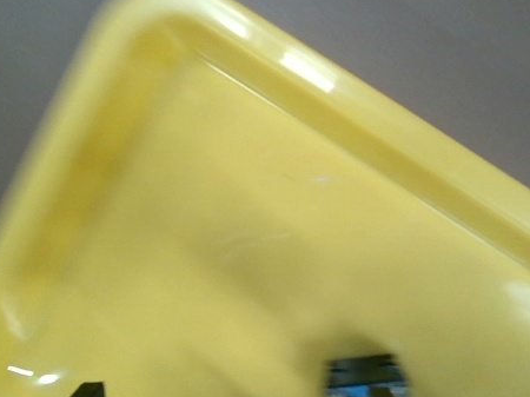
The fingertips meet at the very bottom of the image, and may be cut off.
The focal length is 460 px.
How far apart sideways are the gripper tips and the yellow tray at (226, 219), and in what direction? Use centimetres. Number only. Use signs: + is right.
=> -0.9
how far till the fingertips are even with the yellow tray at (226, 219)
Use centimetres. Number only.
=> 5.8
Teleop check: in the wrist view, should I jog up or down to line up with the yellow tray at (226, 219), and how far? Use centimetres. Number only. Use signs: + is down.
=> -5.8
